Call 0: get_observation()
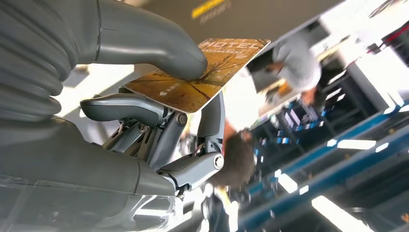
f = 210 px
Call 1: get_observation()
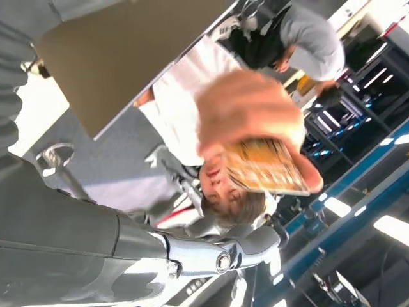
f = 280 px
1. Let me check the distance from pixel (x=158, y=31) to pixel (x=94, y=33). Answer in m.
Roughly 0.10 m.
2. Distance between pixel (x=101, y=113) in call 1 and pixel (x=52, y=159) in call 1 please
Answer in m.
Roughly 1.99 m.
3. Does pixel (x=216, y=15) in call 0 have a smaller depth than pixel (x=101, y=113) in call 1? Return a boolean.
False
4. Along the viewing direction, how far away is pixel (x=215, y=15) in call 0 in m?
Roughly 0.36 m.
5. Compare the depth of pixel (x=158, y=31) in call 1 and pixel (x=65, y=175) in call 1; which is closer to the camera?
Pixel (x=158, y=31) in call 1.
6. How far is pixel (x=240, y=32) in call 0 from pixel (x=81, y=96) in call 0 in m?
Roughly 0.50 m.
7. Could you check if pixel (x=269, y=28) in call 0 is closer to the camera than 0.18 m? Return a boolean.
False
